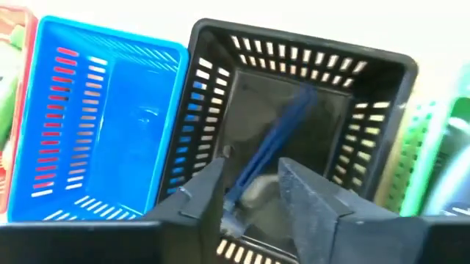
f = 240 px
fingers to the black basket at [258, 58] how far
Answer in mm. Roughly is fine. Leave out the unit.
80
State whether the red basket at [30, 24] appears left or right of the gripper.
left
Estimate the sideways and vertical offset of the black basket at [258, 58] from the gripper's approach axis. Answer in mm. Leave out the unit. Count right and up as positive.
(5, 47)
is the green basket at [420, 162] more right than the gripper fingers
Yep
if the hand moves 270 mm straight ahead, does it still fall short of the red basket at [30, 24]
Nope
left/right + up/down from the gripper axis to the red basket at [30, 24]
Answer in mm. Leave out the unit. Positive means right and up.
(-171, 70)
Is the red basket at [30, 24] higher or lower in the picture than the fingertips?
Higher
